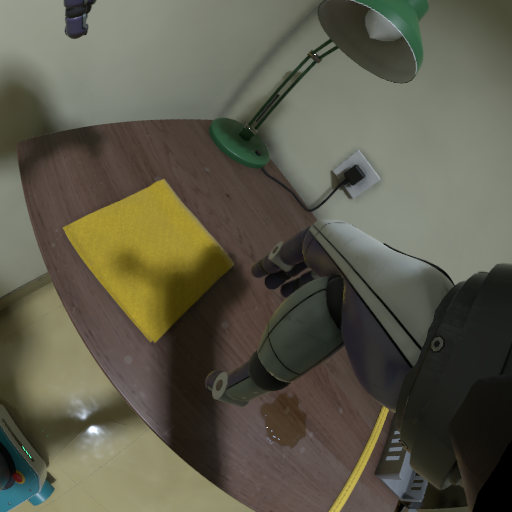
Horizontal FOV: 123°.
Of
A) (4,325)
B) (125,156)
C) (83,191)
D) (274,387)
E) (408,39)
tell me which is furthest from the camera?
(4,325)

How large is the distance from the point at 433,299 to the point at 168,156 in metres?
0.421

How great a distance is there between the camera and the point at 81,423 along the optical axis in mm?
552

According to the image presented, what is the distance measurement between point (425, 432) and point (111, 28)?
49.3cm

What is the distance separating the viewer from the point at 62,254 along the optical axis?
205mm

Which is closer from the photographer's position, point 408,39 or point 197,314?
point 408,39

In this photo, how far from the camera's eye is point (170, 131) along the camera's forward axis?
1.323 feet

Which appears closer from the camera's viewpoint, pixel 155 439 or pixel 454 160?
pixel 454 160

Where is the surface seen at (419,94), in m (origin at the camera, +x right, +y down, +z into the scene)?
(0.342, -0.338, 0.332)

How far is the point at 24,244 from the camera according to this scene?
1.472 ft

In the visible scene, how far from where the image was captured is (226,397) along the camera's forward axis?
10.9 centimetres

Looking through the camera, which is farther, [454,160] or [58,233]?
[454,160]

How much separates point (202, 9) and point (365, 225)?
1.915 feet

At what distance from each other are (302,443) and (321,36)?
32.01 inches

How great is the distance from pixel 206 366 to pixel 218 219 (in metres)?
0.225

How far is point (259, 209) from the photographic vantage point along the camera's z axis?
1.495 ft

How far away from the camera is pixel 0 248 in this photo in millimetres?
369

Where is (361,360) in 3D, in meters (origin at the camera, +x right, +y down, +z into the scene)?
(0.031, 0.031, 0.060)

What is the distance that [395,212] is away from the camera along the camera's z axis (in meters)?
0.473

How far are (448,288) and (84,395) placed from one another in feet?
3.393

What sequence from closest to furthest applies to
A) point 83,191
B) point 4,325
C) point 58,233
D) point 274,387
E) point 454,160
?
1. point 274,387
2. point 58,233
3. point 83,191
4. point 454,160
5. point 4,325

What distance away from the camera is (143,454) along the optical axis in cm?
62.7

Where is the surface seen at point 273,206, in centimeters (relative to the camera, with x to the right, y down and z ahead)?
(3.7, -10.4, 49.0)
